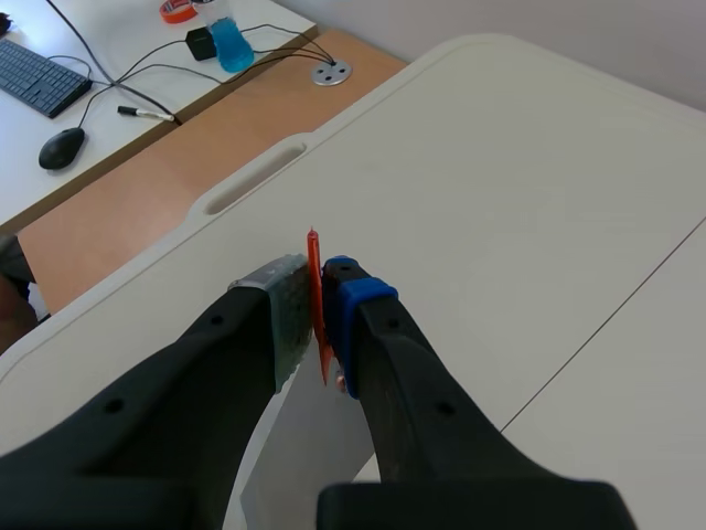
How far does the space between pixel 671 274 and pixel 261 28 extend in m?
0.901

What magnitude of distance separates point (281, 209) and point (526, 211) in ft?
0.602

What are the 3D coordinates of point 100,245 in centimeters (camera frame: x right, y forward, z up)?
(-40.0, 66.2, 2.6)

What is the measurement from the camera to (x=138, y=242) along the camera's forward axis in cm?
65.3

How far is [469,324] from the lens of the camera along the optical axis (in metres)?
0.268

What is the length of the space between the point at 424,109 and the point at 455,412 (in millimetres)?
350

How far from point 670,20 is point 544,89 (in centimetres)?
17.8

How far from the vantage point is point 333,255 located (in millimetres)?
312

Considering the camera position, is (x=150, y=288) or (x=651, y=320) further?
(x=150, y=288)

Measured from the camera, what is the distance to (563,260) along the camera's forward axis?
0.279 metres

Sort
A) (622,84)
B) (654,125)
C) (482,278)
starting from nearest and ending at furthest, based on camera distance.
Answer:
(482,278) < (654,125) < (622,84)

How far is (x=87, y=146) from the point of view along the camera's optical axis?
30.94 inches

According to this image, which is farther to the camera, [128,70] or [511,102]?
[128,70]

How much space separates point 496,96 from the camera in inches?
14.46

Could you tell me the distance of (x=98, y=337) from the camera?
308mm

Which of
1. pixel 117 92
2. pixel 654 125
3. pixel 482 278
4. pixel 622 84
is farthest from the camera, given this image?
pixel 117 92

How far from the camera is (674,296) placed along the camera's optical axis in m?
0.253

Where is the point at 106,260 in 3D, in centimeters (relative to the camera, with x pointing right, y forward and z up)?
(-38.1, 64.4, 0.4)

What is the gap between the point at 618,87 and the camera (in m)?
0.349

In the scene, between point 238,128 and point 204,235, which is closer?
point 204,235

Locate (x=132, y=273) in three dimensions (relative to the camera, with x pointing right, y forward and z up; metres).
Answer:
(-0.175, 0.331, -0.008)

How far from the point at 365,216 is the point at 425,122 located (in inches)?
4.22

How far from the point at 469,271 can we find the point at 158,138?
2.328ft
